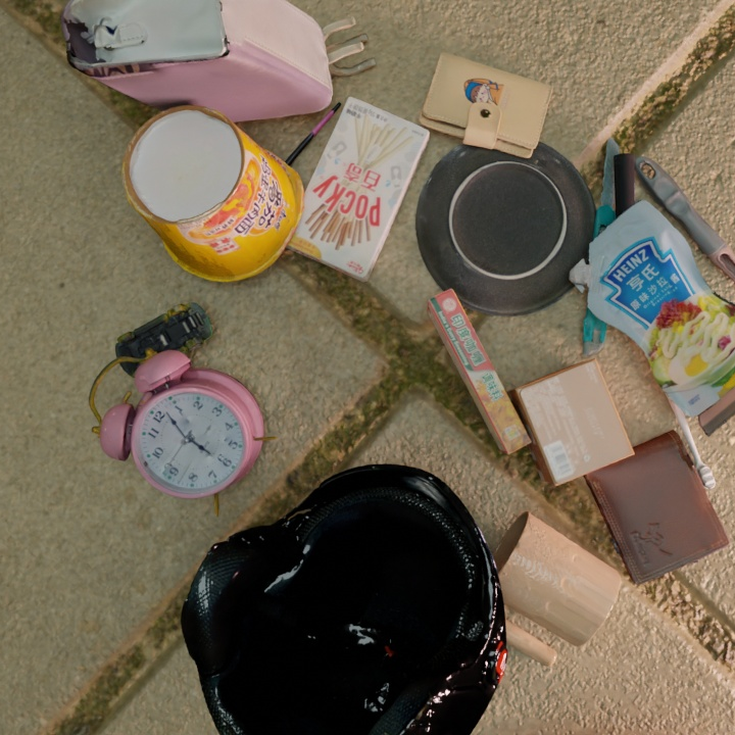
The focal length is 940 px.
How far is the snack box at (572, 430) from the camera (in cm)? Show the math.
Edges: (551, 374), (590, 472)
Actual span: about 9.7 cm
Span in pixels = sqrt((590 - 551)^2 + (472 - 374)^2) = 105 px
Distance = focal length * actual span / span in pixels = 940 * 9.7 / 105 = 86.8 cm
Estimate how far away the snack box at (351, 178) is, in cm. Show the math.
Edges: (388, 111), (323, 264)
Actual span: about 15.8 cm
Span in pixels = sqrt((388 - 323)^2 + (264 - 111)^2) = 166 px
Distance = focal length * actual span / span in pixels = 940 * 15.8 / 166 = 89.5 cm
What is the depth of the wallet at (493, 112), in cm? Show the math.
Edges: (428, 90), (543, 126)
Actual span: about 11.6 cm
Span in pixels = sqrt((543 - 428)^2 + (126 - 90)^2) = 121 px
Distance = focal length * actual span / span in pixels = 940 * 11.6 / 121 = 90.1 cm
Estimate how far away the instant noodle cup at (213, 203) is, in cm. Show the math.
Edges: (132, 138), (283, 252)
Actual span: about 16.7 cm
Span in pixels = sqrt((283 - 132)^2 + (252 - 138)^2) = 189 px
Distance = focal length * actual span / span in pixels = 940 * 16.7 / 189 = 83.1 cm
